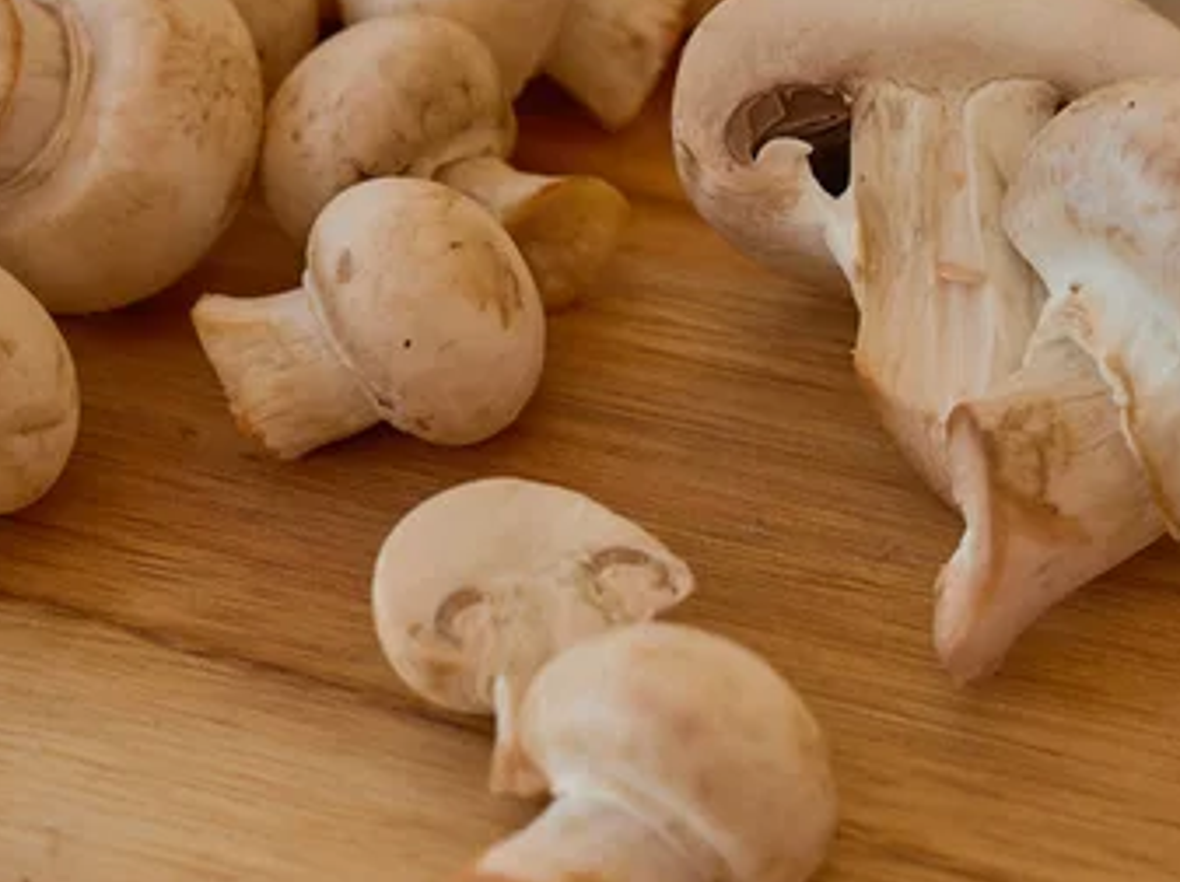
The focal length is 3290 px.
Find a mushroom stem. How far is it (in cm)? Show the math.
Position in the image: (940, 253)
Edge pixels: (922, 477), (947, 92)
Size in the image = √((947 − 922)² + (477 − 92)²) = 386 px
Real size ≈ 4.1 cm
Depth = focal length × real size ÷ size in the image = 3290 × 4.1 ÷ 386 = 34.9 cm
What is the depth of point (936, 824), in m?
0.317
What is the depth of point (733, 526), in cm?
35.3
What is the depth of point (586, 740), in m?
0.298
